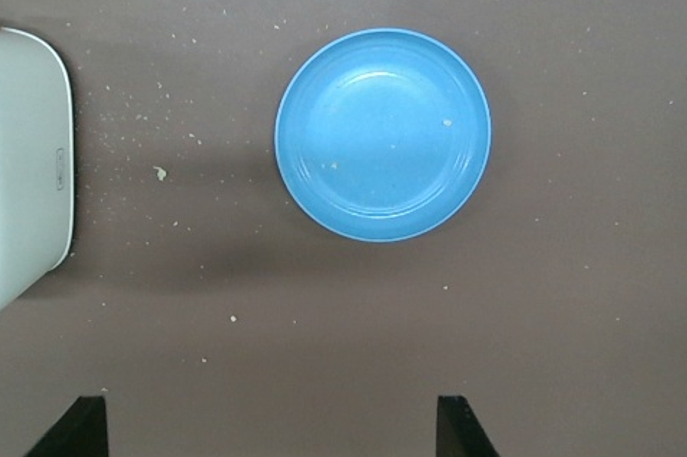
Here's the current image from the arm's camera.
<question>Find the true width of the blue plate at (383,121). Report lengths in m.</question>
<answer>0.198</answer>
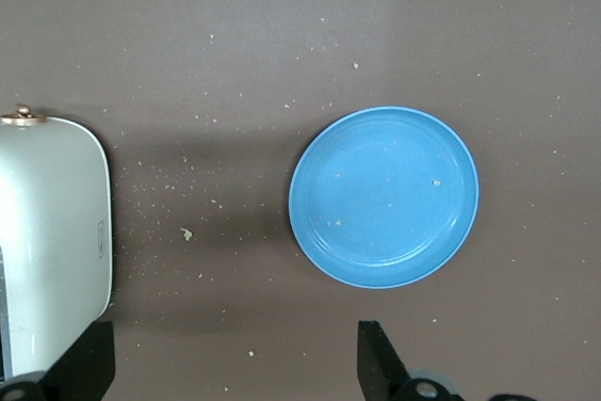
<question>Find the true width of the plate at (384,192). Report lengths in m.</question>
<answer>0.199</answer>
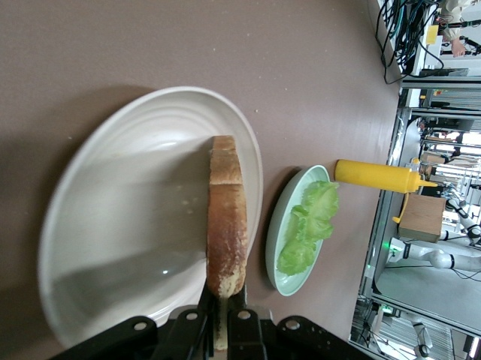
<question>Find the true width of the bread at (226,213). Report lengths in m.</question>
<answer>0.017</answer>
